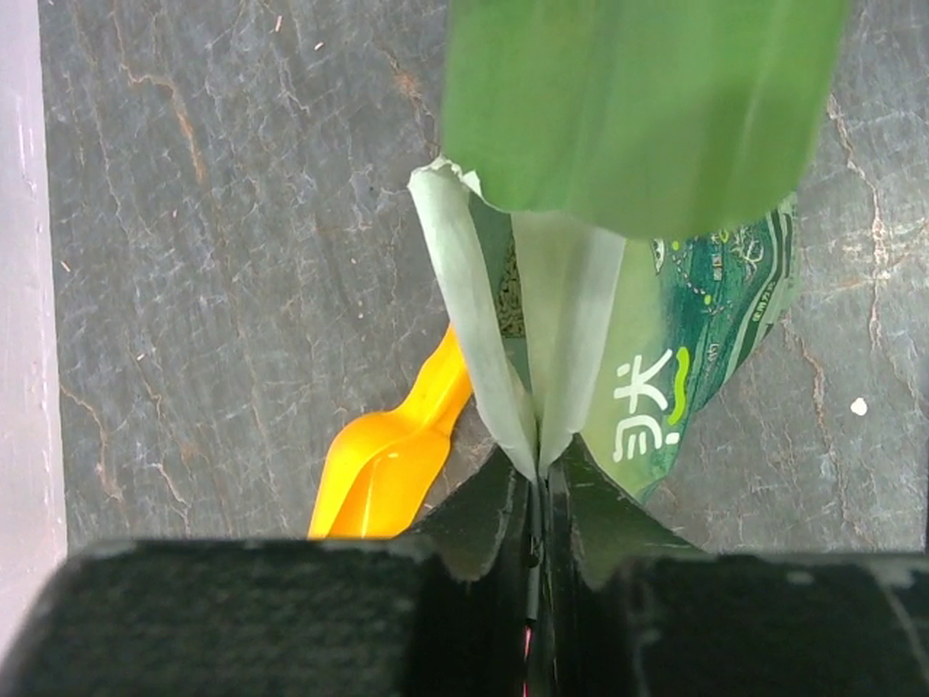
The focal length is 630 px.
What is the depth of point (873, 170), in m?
0.268
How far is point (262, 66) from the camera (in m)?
0.399
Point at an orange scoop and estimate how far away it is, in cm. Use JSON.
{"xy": [388, 458], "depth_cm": 30.5}
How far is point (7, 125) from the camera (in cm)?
47.7
